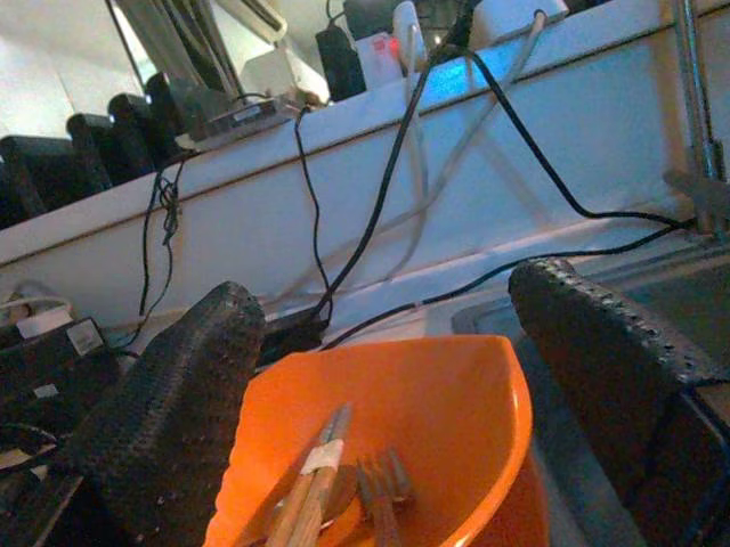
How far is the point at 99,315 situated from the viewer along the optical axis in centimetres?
58.9

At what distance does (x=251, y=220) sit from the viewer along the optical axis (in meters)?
0.523

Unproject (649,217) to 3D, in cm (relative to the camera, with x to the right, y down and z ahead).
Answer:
(28.0, -5.6, 45.0)

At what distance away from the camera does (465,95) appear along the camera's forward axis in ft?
1.484

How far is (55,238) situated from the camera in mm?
556

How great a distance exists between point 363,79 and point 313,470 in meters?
0.434

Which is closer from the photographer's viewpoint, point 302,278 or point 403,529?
point 403,529

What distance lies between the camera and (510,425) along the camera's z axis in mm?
168

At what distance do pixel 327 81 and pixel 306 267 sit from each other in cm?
21.7

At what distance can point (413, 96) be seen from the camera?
0.431 metres

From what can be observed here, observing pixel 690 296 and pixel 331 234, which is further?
pixel 331 234

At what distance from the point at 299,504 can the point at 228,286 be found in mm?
151

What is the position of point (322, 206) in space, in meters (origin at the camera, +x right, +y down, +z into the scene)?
(-0.049, -0.074, 0.507)

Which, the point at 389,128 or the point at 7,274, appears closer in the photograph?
the point at 389,128

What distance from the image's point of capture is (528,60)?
430 millimetres

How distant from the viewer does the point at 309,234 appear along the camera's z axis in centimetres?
51.6

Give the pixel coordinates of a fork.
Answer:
(380, 500)

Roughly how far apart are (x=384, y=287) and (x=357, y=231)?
73 mm
